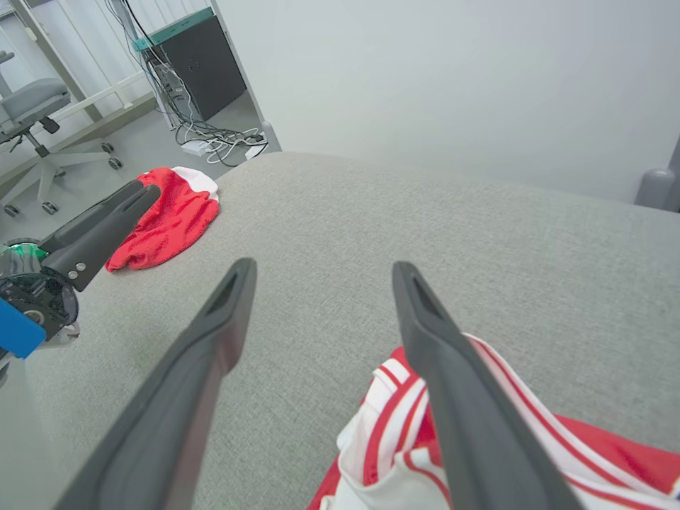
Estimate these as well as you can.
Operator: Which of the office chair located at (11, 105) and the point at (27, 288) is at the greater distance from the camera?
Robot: The office chair located at (11, 105)
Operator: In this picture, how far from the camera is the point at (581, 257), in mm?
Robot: 286 mm
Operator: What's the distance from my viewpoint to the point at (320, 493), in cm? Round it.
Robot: 21 cm
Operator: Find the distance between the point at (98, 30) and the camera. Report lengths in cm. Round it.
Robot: 260 cm
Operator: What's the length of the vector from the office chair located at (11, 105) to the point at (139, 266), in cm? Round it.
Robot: 236 cm
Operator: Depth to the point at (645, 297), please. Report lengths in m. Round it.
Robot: 0.25 m
